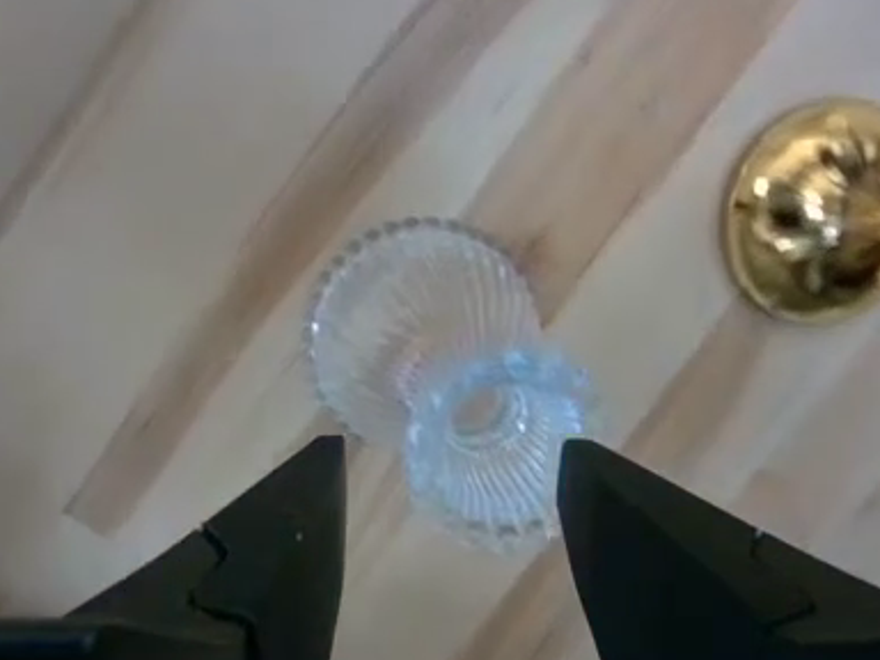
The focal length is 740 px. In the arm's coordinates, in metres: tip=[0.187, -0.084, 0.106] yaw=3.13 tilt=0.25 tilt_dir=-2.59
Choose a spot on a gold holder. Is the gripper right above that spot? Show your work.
Gold holder: pixel (828, 221)
Where the gripper would land: (347, 330)
Error right in the picture ≈ 0.133 m
Error up in the picture ≈ 0.031 m
Picture right, in the arm's axes = (cos(yaw), sin(yaw)) = (cos(3.13), sin(3.13)) = (-1.000, 0.012)
Picture up, in the arm's axes = (-sin(yaw), cos(yaw)) = (-0.012, -1.000)
Move = error right × picture right + error up × picture up = 0.133 × (-1.000, 0.012) + 0.031 × (-0.012, -1.000) = (-0.133, -0.029) m
Goal = tip + move = (0.187, -0.084) + (-0.133, -0.029) = (0.054, -0.113) m
Length of the move = √((-0.133)² + (-0.029)²) = 0.136 m
Lined up (within 0.02 m)? 0.136 ≥ 0.02, so no
